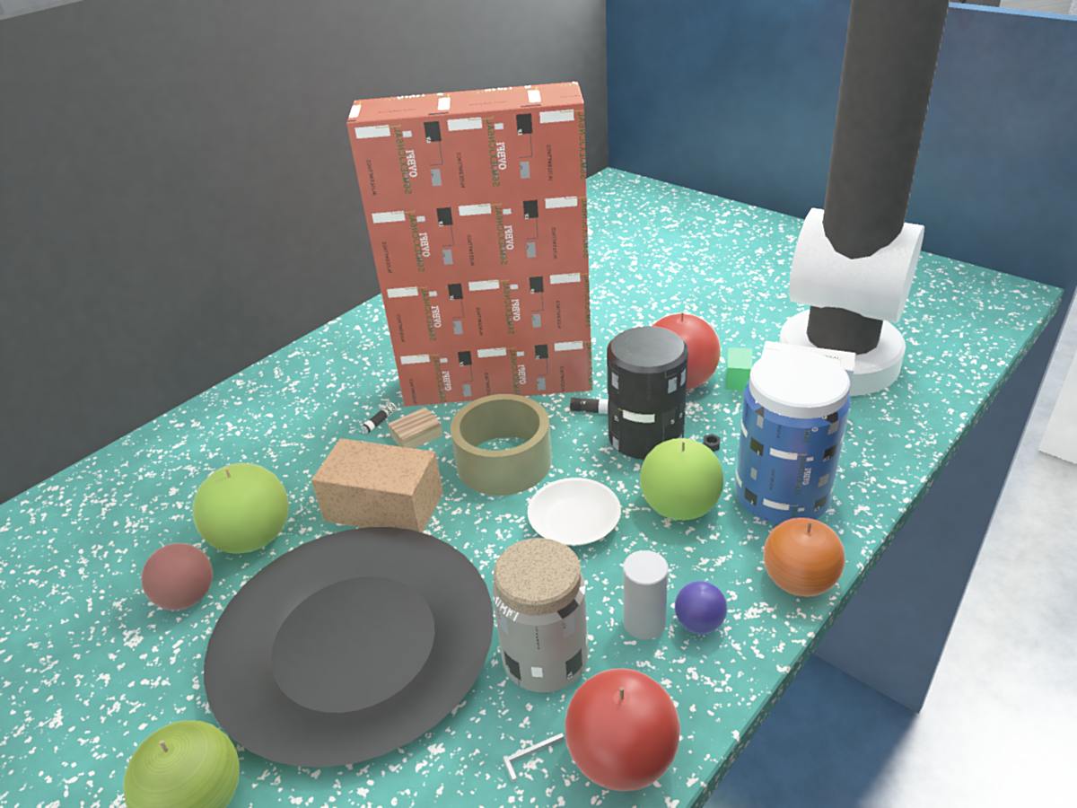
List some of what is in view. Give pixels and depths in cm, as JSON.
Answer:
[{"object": "cylinder", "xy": [644, 594], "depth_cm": 62.5}, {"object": "block", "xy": [739, 368], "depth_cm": 88.0}]

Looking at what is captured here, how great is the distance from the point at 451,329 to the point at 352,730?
1.307ft

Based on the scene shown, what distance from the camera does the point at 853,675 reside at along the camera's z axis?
160.5 centimetres

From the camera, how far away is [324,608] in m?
0.698

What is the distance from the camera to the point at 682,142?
1.262 m

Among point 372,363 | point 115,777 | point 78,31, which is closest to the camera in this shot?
point 115,777

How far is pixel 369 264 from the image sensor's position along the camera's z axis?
3.519 feet

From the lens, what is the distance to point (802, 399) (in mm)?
665

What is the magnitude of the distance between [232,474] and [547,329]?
0.329 meters

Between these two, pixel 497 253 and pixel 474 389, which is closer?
pixel 497 253

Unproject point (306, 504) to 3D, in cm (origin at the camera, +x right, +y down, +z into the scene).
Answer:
(-21.8, 9.4, 80.3)

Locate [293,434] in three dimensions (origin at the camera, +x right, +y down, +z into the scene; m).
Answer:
(-0.254, 0.032, 0.886)

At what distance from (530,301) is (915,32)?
39.5cm

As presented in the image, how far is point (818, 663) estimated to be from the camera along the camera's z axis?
1.636 metres

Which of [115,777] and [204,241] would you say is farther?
[204,241]

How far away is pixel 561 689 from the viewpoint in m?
0.622

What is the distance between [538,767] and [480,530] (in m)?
0.230

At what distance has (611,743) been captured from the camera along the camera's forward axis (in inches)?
20.78
